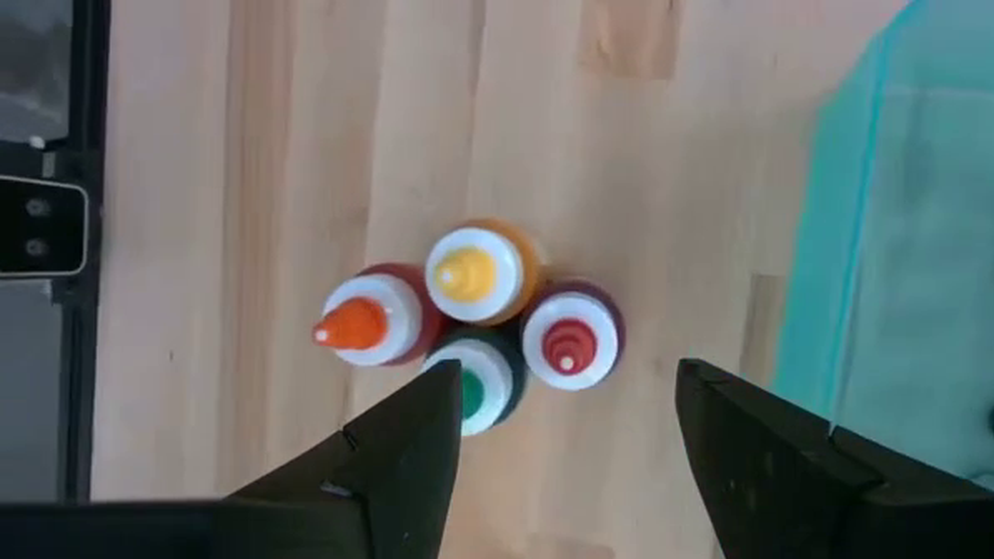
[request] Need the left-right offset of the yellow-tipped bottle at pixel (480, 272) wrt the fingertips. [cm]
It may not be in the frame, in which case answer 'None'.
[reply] left: 2.4
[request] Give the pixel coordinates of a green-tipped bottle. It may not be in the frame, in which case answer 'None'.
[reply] (478, 383)
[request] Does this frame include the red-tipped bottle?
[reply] yes
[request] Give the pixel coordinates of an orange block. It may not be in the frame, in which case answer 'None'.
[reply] None
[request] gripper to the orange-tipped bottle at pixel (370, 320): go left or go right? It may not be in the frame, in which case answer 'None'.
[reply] left
